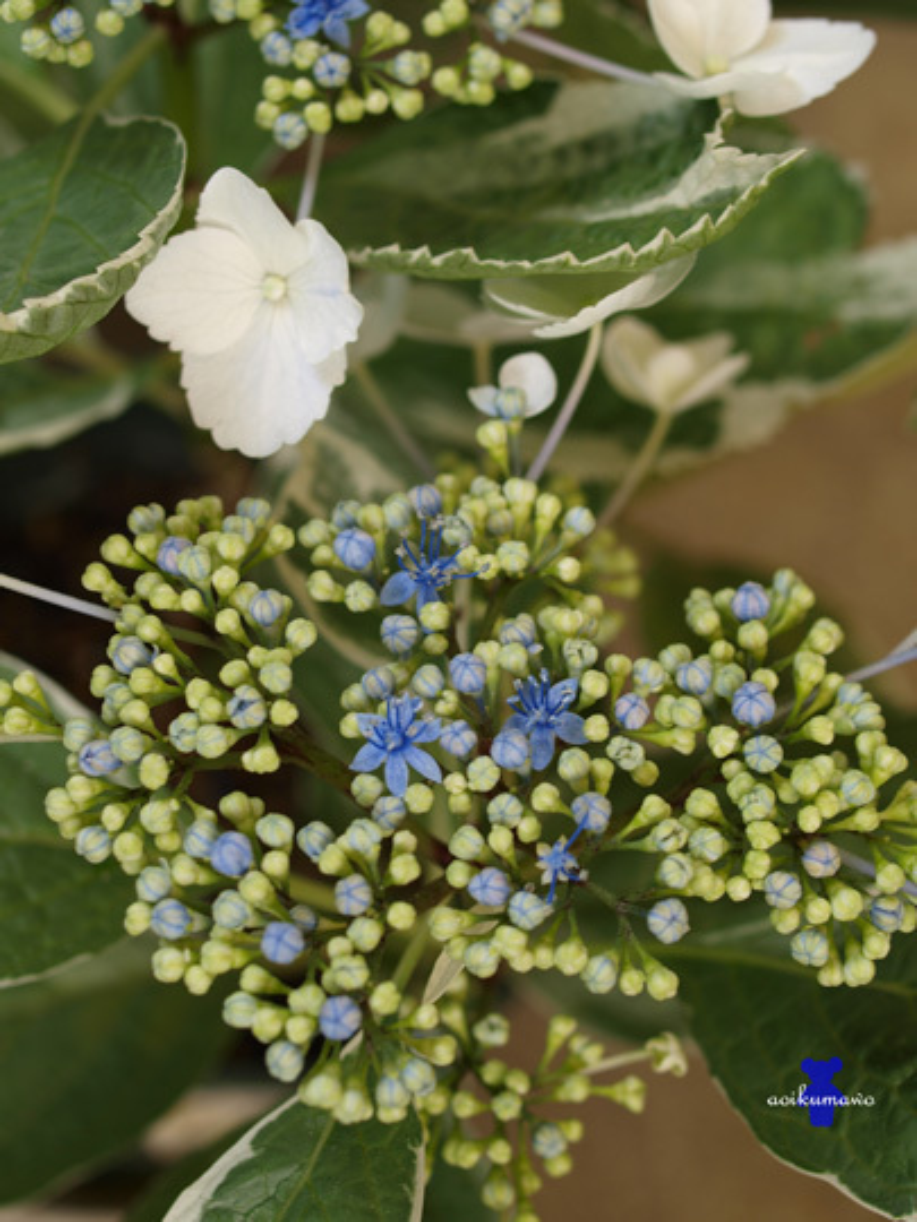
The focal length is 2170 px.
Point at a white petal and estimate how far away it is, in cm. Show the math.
Position in the image: (786, 66)
Opposite edges: (673, 91), (875, 37)
Apparent size = √((875 - 673)² + (91 - 37)²) = 209 px
Actual size ≈ 2.2 cm
Distance = focal length × actual size / apparent size = 2170 × 2.2 / 209 = 22.8 cm
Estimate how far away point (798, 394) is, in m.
0.295
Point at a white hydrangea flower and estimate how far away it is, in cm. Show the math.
Position in the image: (252, 315)
Opposite edges: (223, 170), (277, 449)
Apparent size = √((277 - 223)² + (449 - 170)²) = 284 px
Actual size ≈ 2.9 cm
Distance = focal length × actual size / apparent size = 2170 × 2.9 / 284 = 22.2 cm
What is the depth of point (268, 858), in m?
0.206
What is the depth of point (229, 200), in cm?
21.6
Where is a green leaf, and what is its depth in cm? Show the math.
Position in the image: (546, 186)
Opposite edges: (320, 204), (795, 159)
Apparent size = √((795 - 320)² + (204 - 159)²) = 477 px
Actual size ≈ 5.3 cm
Distance = focal length × actual size / apparent size = 2170 × 5.3 / 477 = 24.1 cm
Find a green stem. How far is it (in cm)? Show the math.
Position in the image: (569, 403)
Opposite edges: (535, 478), (601, 324)
Apparent size = √((601 - 535)² + (478 - 324)²) = 168 px
Actual size ≈ 1.8 cm
Distance = focal length × actual size / apparent size = 2170 × 1.8 / 168 = 23.2 cm
